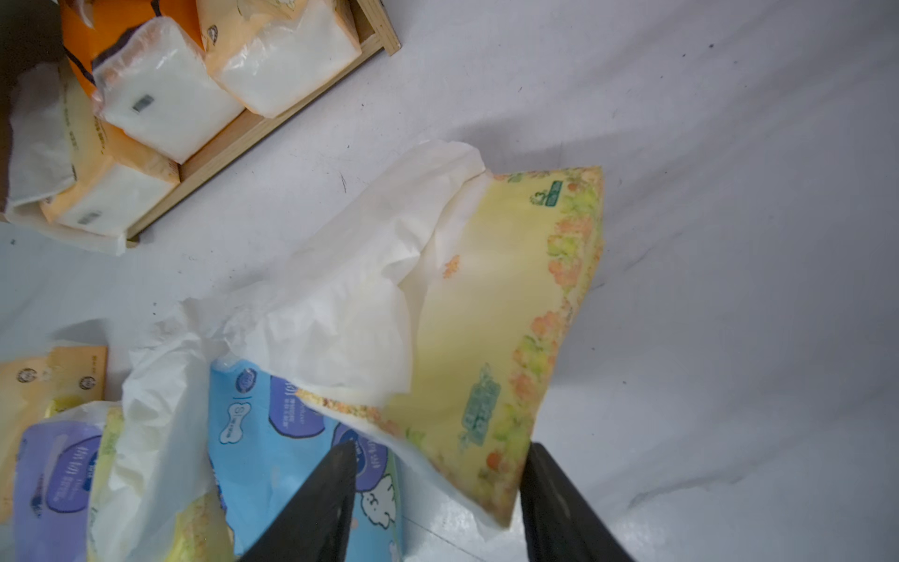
1. How much farther forward along the gripper's pointing direction is the yellow pack at (73, 387) than the fingertips?
1. 14.7 centimeters 2. 10.2 centimeters
1
2. The yellow pack at (73, 387) sits on which side of the fingers, left or right?
1. left 2. right
1
